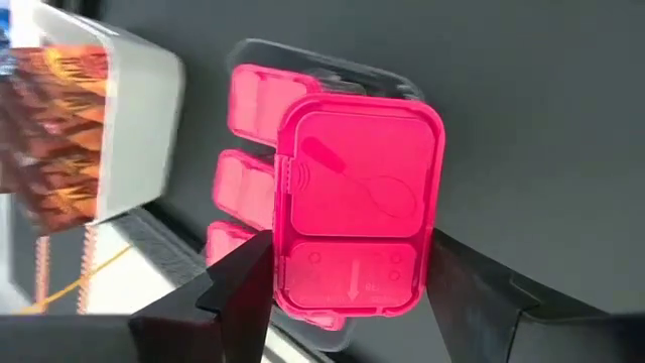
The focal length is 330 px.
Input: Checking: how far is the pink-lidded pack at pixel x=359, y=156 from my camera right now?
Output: Maybe 8.9 cm.
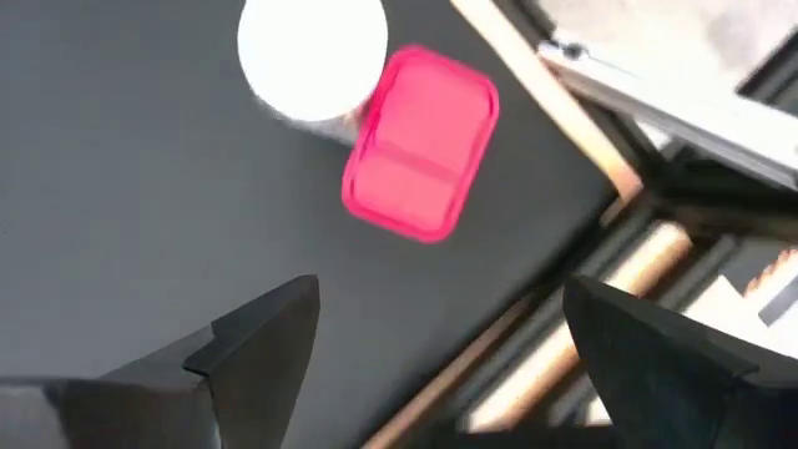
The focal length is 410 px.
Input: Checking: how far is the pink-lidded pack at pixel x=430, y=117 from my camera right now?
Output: Maybe 15.1 cm.
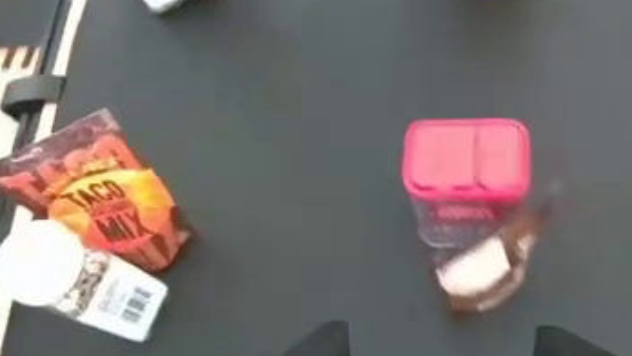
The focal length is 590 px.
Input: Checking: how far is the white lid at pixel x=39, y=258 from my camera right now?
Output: Maybe 31.6 cm.
